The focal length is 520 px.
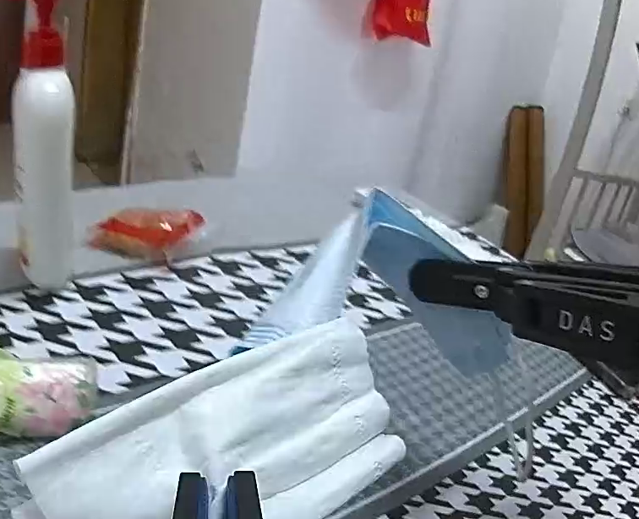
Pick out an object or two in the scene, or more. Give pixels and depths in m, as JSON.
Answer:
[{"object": "small flowered tissue pack", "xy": [8, 386], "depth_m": 0.200}, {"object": "white mask", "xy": [253, 424], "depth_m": 0.130}]

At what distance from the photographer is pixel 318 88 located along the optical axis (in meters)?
1.53

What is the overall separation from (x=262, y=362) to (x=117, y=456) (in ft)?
0.16

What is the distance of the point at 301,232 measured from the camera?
488 mm

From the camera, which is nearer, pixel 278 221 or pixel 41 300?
pixel 41 300

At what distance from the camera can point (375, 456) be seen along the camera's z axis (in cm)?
15.3

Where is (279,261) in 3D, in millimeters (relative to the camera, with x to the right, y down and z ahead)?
(-33, 2, 426)

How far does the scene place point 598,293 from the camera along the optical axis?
0.503 feet

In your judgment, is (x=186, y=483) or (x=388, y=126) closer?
(x=186, y=483)

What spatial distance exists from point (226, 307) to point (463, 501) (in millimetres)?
199

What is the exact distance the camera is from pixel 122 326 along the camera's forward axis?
0.994 feet

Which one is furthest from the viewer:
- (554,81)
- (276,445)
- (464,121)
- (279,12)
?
(554,81)

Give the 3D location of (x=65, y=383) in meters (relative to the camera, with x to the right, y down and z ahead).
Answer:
(-0.117, 0.056, 0.215)

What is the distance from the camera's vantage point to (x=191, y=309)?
33.5 centimetres

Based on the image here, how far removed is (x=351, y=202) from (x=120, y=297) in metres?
0.33

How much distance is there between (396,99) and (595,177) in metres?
0.71

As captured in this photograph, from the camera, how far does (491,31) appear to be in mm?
1878

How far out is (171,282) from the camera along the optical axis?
35.9 cm
